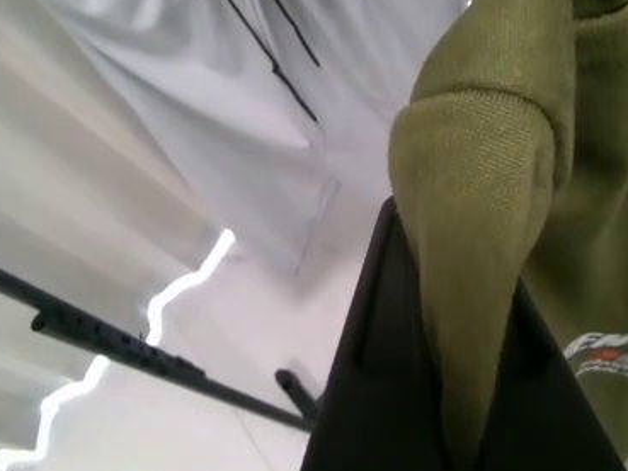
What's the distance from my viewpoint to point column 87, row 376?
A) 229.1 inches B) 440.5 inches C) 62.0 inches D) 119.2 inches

C) 62.0 inches

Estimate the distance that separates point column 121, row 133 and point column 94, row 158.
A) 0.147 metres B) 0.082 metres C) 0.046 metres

B) 0.082 metres

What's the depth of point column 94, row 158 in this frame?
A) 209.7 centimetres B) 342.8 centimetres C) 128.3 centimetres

C) 128.3 centimetres

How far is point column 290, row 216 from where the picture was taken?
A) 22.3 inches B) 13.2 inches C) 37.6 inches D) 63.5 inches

C) 37.6 inches

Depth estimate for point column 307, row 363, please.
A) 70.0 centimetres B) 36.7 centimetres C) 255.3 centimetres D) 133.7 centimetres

D) 133.7 centimetres

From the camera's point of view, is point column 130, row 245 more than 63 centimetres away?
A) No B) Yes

B) Yes

